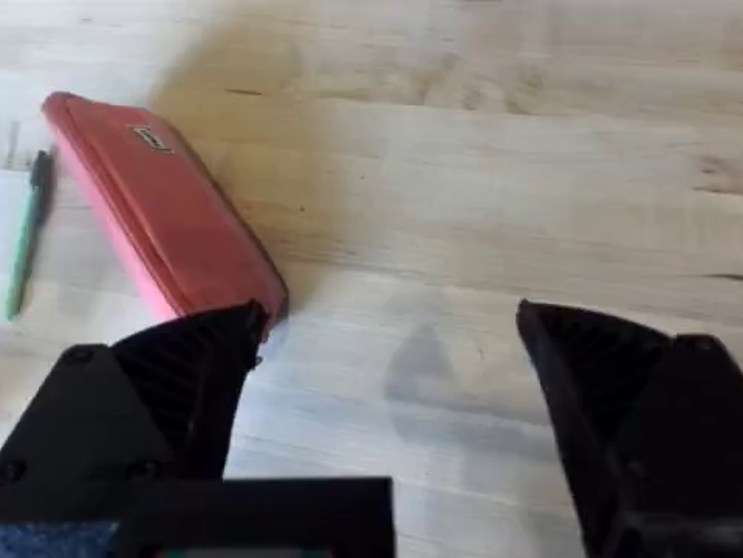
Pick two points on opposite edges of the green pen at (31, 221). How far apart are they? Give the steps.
Physical size ≈ 14.9 cm
Edges: (12, 320), (46, 152)
Size in pixels = √((46 - 12)² + (320 - 152)²) = 171 px
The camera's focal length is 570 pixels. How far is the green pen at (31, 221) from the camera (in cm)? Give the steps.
Distance from the camera = focal length · physical size / size in pixels = 570 · 14.9 / 171 = 49.7 cm
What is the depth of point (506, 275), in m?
0.42
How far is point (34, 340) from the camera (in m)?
0.48
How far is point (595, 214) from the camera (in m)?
0.42
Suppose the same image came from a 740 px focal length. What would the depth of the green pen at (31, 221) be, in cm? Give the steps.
Distance from the camera = focal length · physical size / size in pixels = 740 · 14.9 / 171 = 64.5 cm
